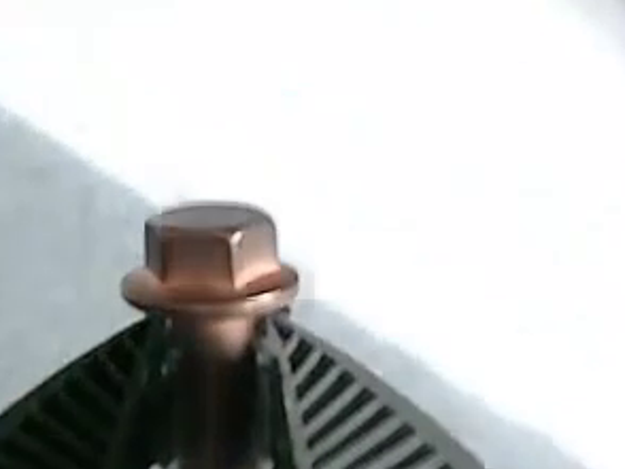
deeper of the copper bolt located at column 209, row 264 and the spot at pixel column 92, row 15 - The spot at pixel column 92, row 15
